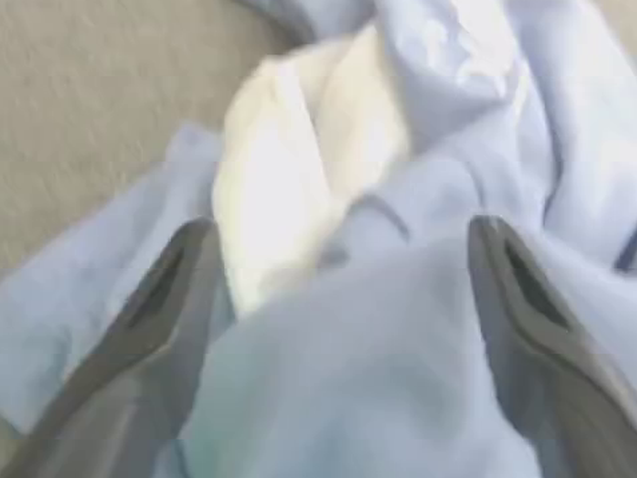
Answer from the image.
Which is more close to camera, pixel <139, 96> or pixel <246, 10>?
Pixel <139, 96>, it seems.
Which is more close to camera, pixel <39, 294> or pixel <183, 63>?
Pixel <39, 294>, it seems.
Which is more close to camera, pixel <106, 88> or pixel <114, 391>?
Pixel <114, 391>, it seems.
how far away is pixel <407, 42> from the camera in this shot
Its depth is about 190 mm.
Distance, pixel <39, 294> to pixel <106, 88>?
Roughly 78 mm in a straight line.
